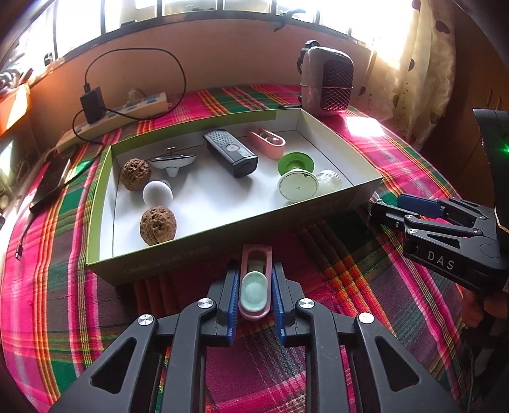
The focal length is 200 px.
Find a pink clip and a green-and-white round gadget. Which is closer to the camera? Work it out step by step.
Pink clip: pixel (267, 142), depth ~ 19.6 cm
Green-and-white round gadget: pixel (297, 184), depth ~ 15.2 cm
Depths: 15.2 < 19.6
Closer to the camera: green-and-white round gadget
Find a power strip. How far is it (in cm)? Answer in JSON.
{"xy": [154, 105], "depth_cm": 28.3}
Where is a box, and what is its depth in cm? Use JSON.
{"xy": [219, 211], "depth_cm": 15.8}
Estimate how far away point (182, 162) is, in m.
0.17
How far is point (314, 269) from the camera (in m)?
0.13
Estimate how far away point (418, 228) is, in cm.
10.3
